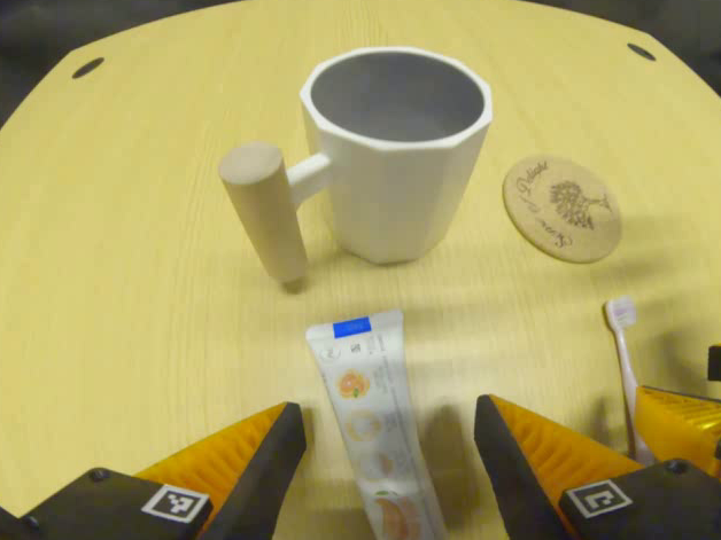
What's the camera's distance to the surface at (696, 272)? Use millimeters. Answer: 191 millimeters
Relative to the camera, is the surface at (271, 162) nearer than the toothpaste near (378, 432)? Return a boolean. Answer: true
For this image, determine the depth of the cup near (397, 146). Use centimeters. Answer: 11.6 centimeters
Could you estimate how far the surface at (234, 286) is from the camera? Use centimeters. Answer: 20.3 centimeters
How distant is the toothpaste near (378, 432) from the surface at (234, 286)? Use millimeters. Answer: 121 millimeters
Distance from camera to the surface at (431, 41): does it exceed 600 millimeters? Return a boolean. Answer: false
